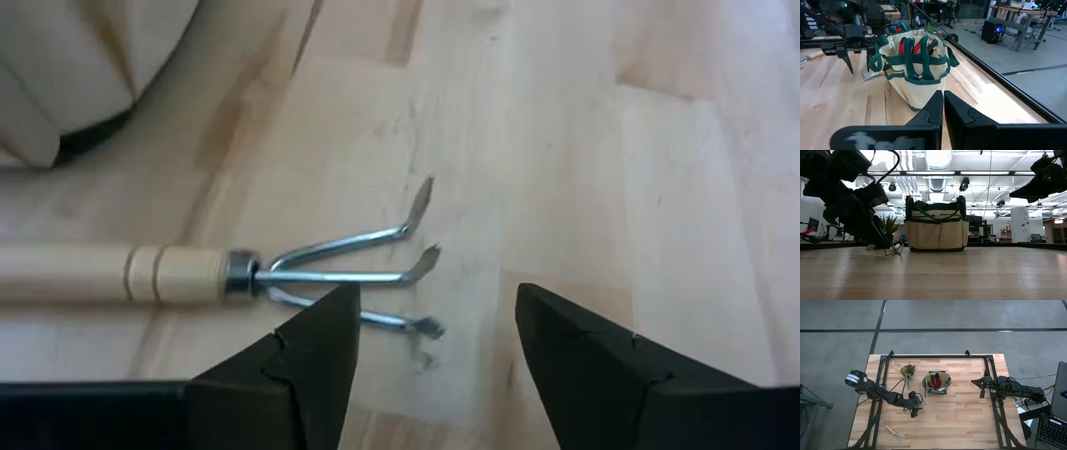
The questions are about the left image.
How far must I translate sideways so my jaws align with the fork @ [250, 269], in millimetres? That's 54 millimetres left.
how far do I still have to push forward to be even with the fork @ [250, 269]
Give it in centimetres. 0.7 centimetres ahead.
